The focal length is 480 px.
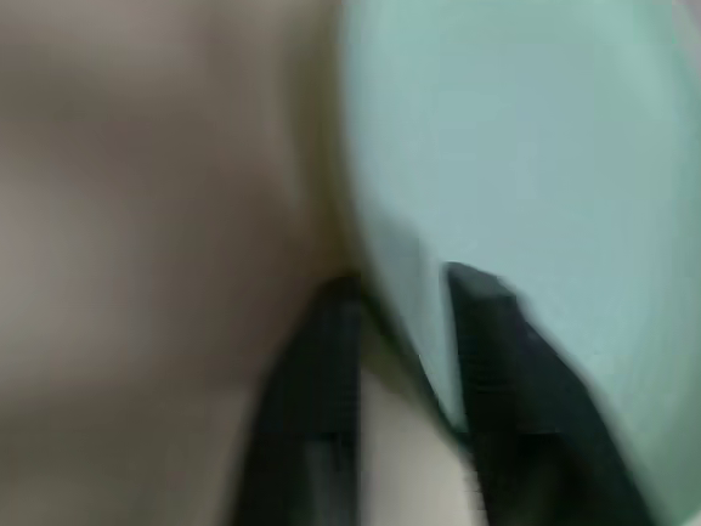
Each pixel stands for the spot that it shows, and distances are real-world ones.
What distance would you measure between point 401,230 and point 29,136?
69mm

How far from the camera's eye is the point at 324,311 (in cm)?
7.9

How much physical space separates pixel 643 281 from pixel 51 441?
177mm

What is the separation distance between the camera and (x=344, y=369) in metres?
0.071

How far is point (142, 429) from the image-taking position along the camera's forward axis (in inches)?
3.10

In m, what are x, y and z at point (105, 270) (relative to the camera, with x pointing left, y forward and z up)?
(0.041, 0.080, -0.001)

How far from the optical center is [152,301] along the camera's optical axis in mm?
83

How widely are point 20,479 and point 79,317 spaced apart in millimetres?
24

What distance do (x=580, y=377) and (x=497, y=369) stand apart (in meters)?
0.012

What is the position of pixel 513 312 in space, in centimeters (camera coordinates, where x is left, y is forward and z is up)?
(-2.6, 7.8, -0.8)

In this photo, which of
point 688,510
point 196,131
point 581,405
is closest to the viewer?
point 581,405

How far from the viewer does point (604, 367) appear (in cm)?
15.2

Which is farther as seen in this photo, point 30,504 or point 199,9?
point 199,9

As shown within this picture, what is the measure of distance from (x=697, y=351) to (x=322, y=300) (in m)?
0.159

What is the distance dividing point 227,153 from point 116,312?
37 millimetres

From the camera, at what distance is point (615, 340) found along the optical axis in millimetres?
156

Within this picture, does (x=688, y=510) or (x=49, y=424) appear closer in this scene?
(x=49, y=424)

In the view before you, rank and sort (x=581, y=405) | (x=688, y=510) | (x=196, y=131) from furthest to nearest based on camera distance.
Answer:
(x=688, y=510)
(x=196, y=131)
(x=581, y=405)

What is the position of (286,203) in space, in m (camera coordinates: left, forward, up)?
(0.013, 0.100, 0.012)

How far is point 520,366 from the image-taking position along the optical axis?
69mm

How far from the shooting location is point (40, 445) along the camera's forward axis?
7.2 cm

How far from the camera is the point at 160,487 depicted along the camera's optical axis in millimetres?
78
